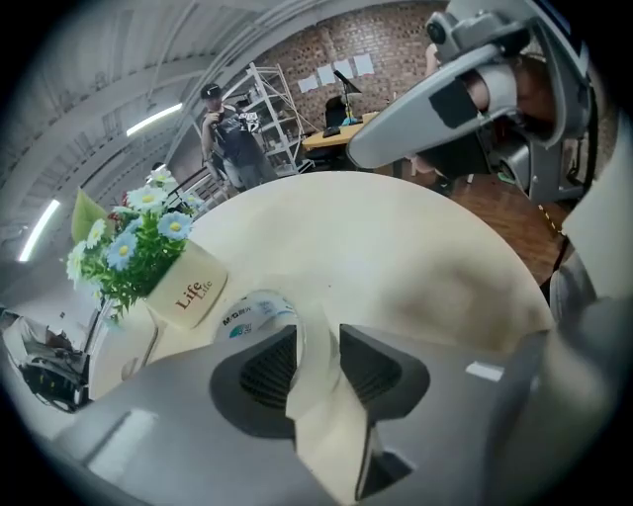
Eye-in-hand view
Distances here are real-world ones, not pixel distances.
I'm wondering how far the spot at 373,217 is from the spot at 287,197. 21.1 cm
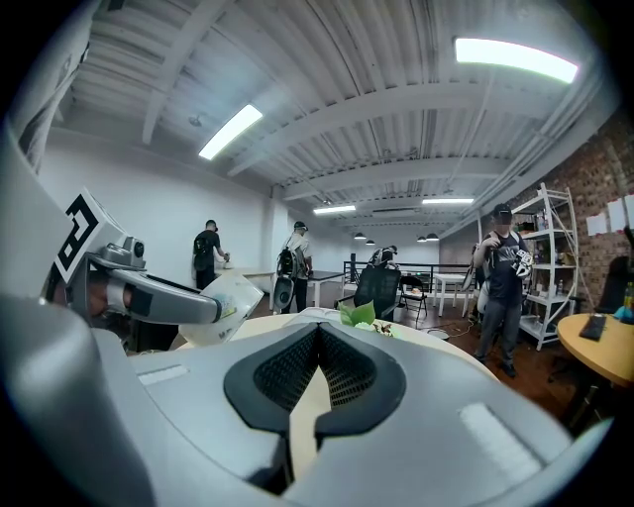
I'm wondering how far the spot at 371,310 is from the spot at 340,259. 504.3 cm
